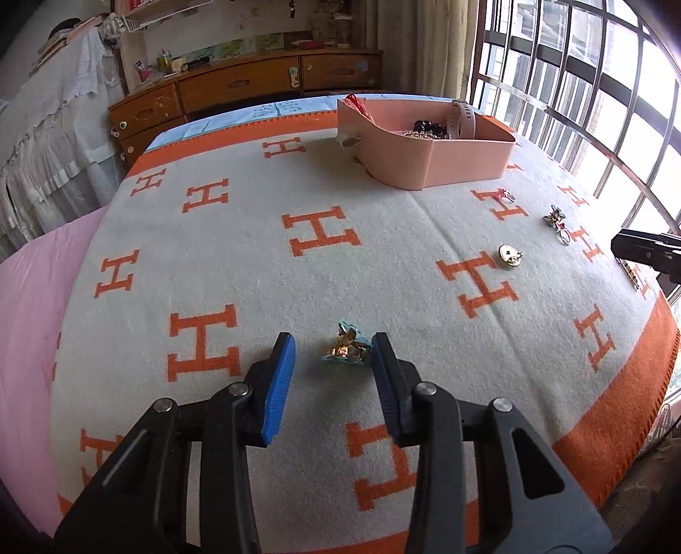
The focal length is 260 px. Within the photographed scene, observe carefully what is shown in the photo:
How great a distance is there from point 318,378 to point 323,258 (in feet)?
0.248

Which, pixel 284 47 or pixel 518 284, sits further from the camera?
pixel 284 47

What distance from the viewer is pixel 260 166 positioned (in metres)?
0.244

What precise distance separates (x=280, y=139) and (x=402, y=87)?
839 mm

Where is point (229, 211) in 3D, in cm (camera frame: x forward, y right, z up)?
(20.0, -8.6, 4.6)

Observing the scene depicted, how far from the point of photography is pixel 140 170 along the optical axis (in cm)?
27.6

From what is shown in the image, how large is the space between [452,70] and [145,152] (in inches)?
30.70

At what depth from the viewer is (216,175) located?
9.43 inches

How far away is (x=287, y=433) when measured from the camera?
0.101 m

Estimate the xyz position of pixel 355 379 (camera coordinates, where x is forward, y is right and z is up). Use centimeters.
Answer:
(11.8, 1.0, -5.3)

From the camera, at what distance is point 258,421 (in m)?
0.065

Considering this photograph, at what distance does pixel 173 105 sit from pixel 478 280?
1162 mm

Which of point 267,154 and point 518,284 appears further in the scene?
point 267,154

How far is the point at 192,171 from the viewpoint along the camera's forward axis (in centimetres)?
25.0

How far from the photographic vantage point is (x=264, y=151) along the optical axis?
268mm

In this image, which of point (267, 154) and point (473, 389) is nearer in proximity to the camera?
point (473, 389)

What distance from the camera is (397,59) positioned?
2.573 ft

